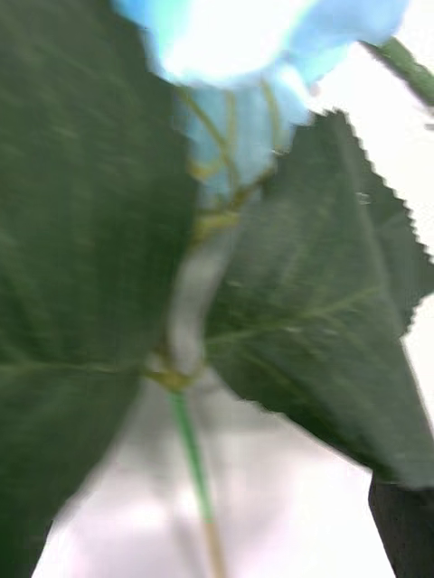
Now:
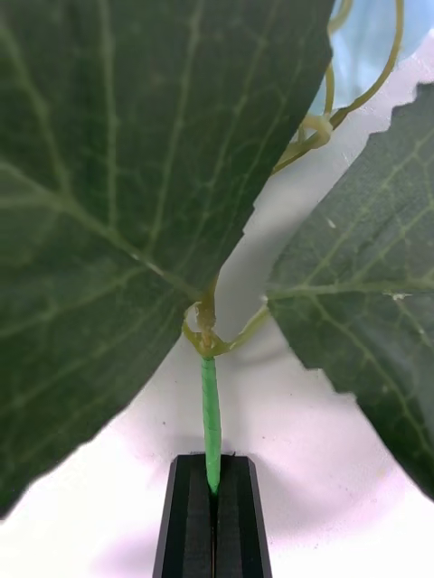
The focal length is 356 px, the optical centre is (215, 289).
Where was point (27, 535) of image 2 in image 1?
out of view
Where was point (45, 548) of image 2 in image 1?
out of view
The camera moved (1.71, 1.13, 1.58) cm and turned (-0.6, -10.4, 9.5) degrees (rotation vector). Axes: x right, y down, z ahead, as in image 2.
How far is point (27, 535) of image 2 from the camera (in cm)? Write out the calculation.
Match in image 1: out of view, so can't triangulate
Depth by eye ~ 10.6 cm
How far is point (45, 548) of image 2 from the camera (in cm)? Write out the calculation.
Match in image 1: out of view, so can't triangulate
Depth by eye ~ 10.6 cm
